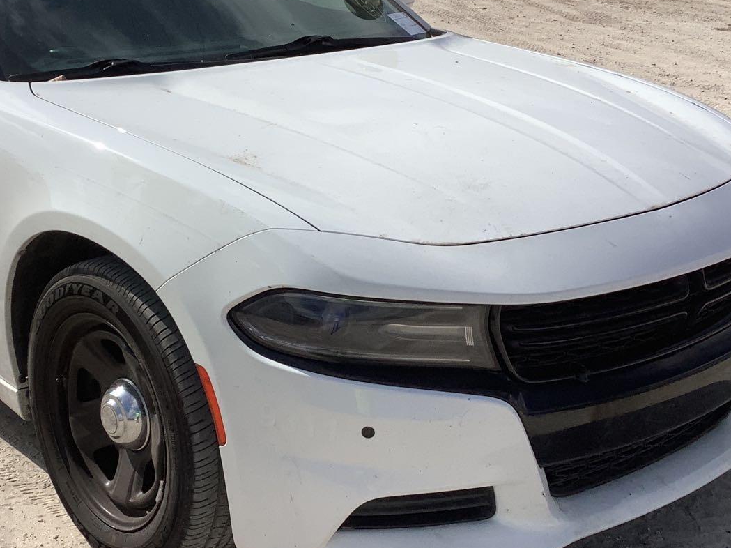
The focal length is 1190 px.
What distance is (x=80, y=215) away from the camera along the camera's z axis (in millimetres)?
2721

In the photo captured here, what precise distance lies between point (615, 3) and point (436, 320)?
11182 mm

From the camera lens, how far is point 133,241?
8.53ft

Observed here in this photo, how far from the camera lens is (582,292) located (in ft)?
8.15

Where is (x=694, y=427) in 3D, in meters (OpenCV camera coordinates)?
(0.81, 0.38, 3.02)

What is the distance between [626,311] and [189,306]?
938mm

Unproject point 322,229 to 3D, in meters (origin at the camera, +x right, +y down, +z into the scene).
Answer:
(-0.09, -0.09, 2.44)

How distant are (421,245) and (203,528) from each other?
821 mm

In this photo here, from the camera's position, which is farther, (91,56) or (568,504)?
(91,56)

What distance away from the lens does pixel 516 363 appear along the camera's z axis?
2520 mm

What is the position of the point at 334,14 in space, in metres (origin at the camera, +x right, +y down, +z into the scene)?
(-0.11, -0.86, 3.93)

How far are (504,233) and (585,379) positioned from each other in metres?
0.36

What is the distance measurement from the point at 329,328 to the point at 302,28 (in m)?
1.60

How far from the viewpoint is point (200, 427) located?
2.57m

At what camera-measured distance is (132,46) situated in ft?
11.0

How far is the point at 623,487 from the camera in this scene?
2.77 metres

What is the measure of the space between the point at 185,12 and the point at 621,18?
9.06 meters

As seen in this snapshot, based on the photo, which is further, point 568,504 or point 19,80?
point 19,80

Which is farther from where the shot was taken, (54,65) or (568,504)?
(54,65)

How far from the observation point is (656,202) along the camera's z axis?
110 inches

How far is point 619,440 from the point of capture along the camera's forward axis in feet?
8.73
